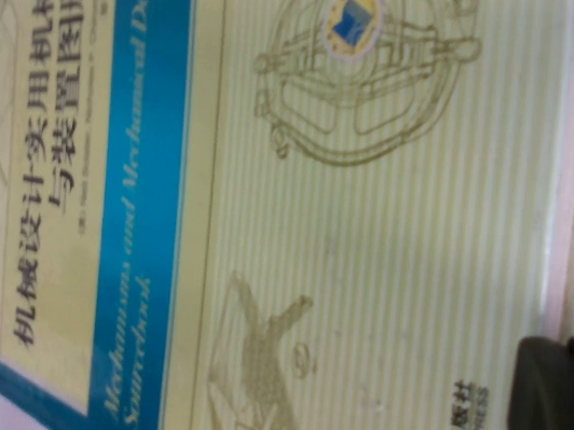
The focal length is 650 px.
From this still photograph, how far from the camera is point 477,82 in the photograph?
5.17 inches

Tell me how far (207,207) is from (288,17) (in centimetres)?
5.7

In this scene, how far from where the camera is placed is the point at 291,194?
164 millimetres

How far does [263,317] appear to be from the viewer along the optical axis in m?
0.171

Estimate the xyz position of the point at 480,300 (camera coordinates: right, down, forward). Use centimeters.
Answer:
(3.9, 1.7, 13.1)

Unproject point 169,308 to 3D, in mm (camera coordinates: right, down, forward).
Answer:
(-36, 29, 200)

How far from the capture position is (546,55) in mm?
123

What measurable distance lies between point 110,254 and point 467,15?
0.477ft

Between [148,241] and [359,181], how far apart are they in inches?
3.46

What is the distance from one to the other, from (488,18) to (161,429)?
151 millimetres

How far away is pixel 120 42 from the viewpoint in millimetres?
221

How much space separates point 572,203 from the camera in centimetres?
12.0

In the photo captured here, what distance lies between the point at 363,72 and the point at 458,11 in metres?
0.025

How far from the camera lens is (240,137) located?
7.00 inches

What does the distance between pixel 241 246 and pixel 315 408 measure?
0.047 meters

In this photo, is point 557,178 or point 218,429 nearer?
point 557,178

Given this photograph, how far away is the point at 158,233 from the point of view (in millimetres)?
207

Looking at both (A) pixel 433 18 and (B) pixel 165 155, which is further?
(B) pixel 165 155

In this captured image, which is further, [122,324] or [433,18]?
[122,324]

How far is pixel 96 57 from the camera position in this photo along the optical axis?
0.762ft

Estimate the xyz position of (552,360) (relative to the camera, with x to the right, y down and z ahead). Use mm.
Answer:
(42, 23, 104)
